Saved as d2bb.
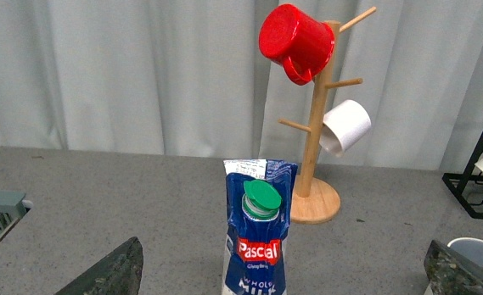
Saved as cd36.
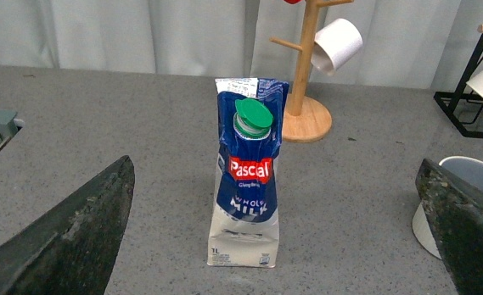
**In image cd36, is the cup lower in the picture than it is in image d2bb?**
No

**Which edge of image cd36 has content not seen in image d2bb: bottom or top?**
Bottom

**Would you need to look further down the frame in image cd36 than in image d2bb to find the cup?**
No

